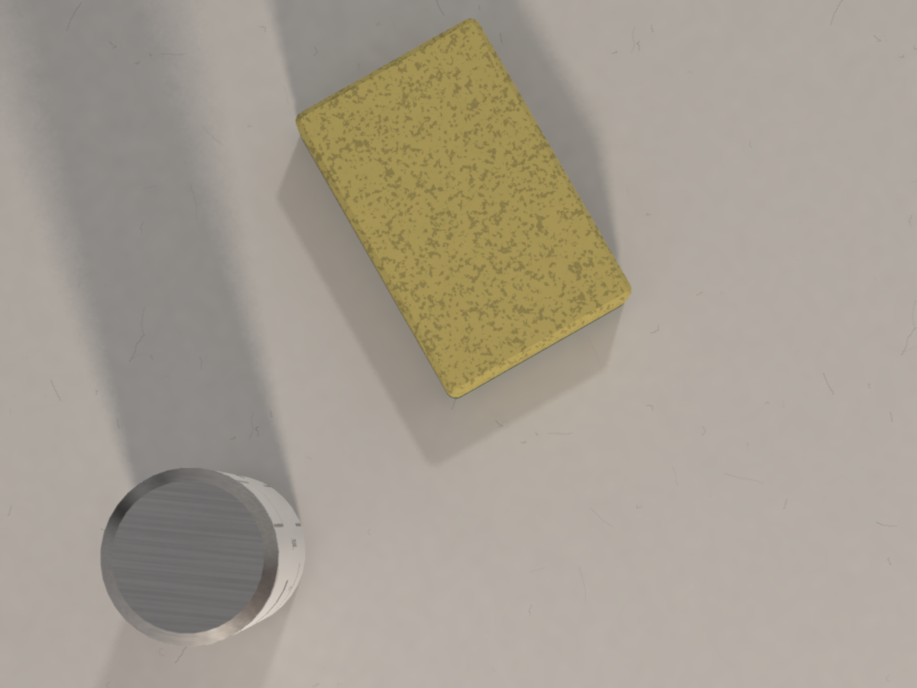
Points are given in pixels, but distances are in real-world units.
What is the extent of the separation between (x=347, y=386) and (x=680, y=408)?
4.64 inches

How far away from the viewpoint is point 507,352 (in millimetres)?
814

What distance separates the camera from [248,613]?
707mm

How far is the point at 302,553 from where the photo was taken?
822 millimetres

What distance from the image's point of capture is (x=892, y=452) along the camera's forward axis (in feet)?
2.763

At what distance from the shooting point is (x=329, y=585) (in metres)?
0.839

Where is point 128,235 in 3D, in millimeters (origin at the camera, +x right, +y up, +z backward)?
(-117, 39, -848)

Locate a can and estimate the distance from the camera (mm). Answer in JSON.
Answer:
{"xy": [200, 555], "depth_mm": 706}

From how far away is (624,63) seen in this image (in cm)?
85.2

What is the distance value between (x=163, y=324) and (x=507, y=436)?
128mm

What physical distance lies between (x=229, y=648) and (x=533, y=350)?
15.0 centimetres

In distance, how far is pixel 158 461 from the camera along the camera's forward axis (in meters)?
0.842

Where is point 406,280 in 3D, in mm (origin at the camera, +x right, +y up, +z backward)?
(-18, 22, -816)

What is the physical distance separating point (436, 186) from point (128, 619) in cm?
19.7

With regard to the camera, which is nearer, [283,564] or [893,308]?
[283,564]

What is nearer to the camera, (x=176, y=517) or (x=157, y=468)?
(x=176, y=517)

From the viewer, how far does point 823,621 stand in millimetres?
838

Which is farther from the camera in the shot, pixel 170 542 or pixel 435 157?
pixel 435 157
